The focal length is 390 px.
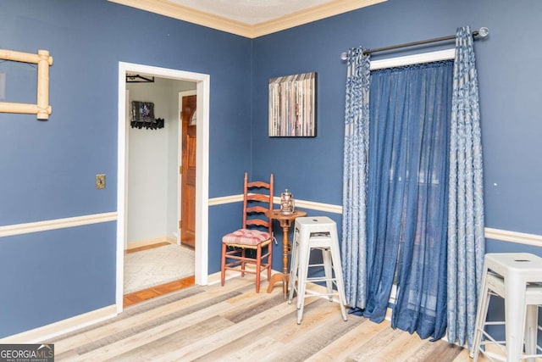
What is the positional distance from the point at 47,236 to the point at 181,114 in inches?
104

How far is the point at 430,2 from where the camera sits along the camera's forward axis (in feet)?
9.21

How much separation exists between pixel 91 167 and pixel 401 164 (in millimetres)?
2391

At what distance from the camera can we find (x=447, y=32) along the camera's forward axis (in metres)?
2.73

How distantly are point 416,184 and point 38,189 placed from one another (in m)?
2.72

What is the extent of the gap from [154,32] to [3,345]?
2.61 metres

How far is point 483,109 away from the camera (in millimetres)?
2590

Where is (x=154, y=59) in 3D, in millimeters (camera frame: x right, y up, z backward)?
(-1004, 1044, -3332)

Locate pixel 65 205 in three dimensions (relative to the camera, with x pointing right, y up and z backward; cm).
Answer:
(-151, -18, -284)

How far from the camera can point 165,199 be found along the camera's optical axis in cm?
541

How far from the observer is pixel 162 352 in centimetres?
260

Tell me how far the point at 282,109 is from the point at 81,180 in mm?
1918

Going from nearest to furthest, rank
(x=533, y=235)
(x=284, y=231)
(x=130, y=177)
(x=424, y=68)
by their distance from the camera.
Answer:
(x=533, y=235)
(x=424, y=68)
(x=284, y=231)
(x=130, y=177)

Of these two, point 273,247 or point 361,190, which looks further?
point 273,247

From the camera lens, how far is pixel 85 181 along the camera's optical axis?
2.95m

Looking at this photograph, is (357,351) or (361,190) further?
(361,190)

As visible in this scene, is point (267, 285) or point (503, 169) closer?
point (503, 169)

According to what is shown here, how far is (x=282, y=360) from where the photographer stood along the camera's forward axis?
252 cm

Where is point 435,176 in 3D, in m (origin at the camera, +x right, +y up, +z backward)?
(1.19, 0.03, -2.80)

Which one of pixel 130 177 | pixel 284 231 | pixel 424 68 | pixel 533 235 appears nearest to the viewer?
pixel 533 235

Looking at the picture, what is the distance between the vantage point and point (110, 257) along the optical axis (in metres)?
3.12

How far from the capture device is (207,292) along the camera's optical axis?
144 inches

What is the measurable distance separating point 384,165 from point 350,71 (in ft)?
2.71
